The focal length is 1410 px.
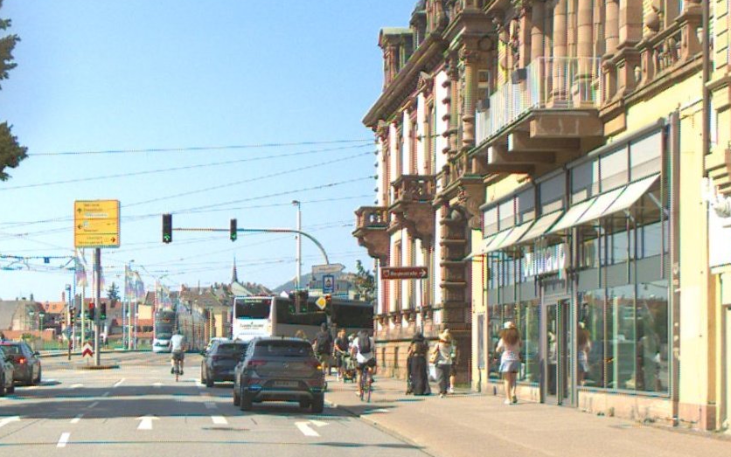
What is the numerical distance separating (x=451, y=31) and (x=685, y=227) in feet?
57.4

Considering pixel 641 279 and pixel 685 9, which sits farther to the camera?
pixel 641 279

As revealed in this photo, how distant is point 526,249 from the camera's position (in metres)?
32.0

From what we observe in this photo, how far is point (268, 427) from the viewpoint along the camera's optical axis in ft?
78.0

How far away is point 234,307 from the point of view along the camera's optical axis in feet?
217

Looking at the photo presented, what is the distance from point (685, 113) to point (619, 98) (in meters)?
3.35

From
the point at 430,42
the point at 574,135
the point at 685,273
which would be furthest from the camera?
the point at 430,42

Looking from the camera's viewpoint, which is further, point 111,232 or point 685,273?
point 111,232

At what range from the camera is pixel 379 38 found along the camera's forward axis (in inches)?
2264

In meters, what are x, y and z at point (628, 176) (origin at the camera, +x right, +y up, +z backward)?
(4.59, 0.86, -25.74)

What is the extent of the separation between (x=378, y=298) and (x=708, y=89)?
36419mm

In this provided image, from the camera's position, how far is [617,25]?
1091 inches

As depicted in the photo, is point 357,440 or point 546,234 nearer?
point 357,440

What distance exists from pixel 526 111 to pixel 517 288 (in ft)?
12.9

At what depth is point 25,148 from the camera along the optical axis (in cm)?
4097

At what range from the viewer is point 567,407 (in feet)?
91.6

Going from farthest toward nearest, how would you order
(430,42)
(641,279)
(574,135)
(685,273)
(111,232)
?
(111,232) > (430,42) > (574,135) > (641,279) > (685,273)

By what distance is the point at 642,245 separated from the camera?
25.5m

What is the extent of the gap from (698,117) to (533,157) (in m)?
8.40

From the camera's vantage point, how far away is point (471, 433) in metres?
22.1

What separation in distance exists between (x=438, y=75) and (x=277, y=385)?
18609mm

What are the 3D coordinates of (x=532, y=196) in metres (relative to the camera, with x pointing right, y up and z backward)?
(3.72, 0.66, -32.35)

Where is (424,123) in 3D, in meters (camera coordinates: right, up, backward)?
(1.91, 3.32, -47.93)
